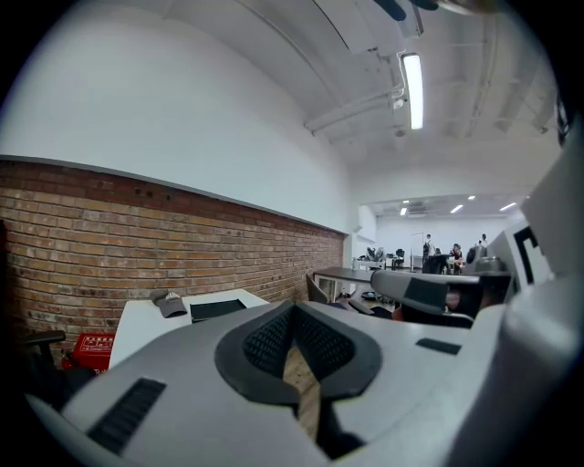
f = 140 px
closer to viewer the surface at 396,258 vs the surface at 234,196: the surface at 234,196
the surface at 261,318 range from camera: 0.080 m
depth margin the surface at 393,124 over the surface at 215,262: 0.787 m
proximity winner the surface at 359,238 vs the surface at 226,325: the surface at 226,325
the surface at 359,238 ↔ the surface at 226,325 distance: 5.052 m
